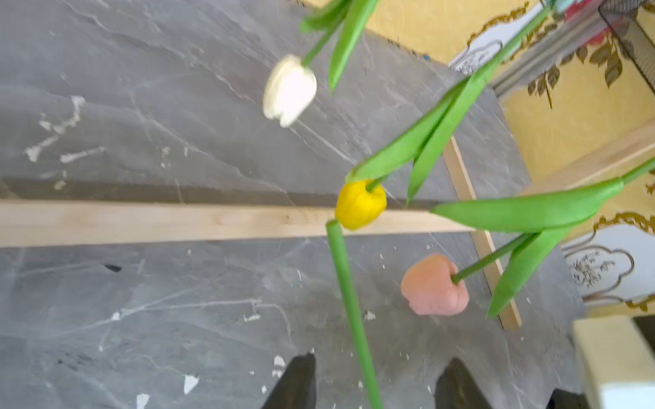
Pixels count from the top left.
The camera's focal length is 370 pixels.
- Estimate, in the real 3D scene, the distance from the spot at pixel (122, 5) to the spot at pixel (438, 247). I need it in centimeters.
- roughly 42.3 centimetres
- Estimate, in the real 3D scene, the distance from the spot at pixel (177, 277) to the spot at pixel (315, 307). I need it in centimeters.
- roughly 12.0 centimetres
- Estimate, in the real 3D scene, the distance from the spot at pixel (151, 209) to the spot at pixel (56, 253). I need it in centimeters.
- roughly 6.5 centimetres
